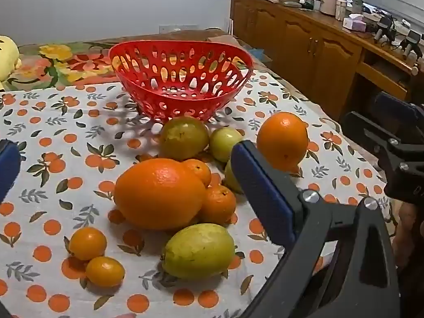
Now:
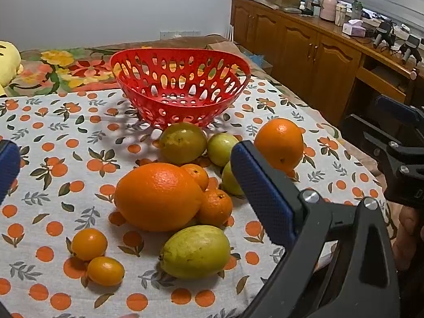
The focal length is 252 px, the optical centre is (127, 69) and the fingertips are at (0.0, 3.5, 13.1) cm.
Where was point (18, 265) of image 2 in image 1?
[15, 265]
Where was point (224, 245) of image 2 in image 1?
[228, 244]
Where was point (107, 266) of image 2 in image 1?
[107, 266]
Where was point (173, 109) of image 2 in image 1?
[174, 103]
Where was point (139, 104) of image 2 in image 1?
[139, 98]
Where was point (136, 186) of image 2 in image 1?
[136, 183]
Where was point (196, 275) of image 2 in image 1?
[199, 275]
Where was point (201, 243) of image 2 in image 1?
[204, 242]
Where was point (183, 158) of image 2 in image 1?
[185, 153]
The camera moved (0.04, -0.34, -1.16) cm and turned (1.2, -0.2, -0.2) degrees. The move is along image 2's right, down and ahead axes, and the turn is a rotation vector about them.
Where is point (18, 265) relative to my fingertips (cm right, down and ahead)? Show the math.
In image 1: (15, 265)
Lens distortion: too large to triangulate
Estimated depth ≈ 19.1 cm
Right of the camera ≈ -11.8 cm
Down from the camera ≈ 21.1 cm
From the fingertips = (right, down, depth) - fingertips = (-11.8, 21.1, 19.1) - (0.0, 3.5, 13.1) = (-11.8, 17.6, 6.0) cm
Between the fingers? no
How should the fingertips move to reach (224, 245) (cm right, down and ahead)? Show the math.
In image 1: (228, 244)
Lens distortion: too large to triangulate
Estimated depth ≈ 17.7 cm
Right of the camera ≈ 9.0 cm
Down from the camera ≈ 16.2 cm
From the fingertips = (right, down, depth) - fingertips = (9.0, 16.2, 17.7) - (0.0, 3.5, 13.1) = (9.0, 12.7, 4.6) cm
Between the fingers? no
